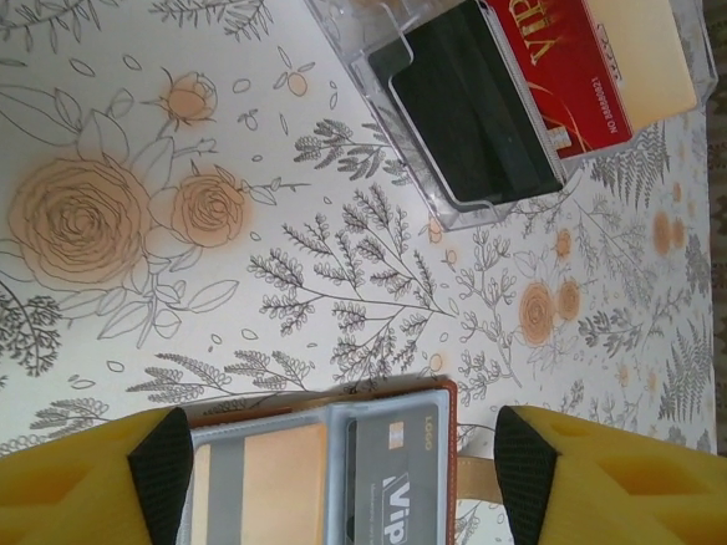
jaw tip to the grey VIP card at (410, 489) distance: 14.4 centimeters
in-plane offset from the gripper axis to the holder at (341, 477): 0.1 centimeters to the right / 9.4 centimeters down
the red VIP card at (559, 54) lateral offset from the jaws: 9.0 centimeters to the right
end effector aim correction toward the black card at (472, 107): 5.7 centimeters to the right / 3.7 centimeters up
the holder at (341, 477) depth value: 19.3 centimeters
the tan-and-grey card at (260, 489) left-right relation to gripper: left
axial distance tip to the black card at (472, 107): 14.5 centimeters
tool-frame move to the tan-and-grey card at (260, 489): 2.8 centimeters to the left / 7.9 centimeters down / 4.8 centimeters forward
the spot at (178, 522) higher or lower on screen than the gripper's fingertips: lower
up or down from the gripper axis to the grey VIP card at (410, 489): down
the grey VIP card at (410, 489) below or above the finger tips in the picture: below
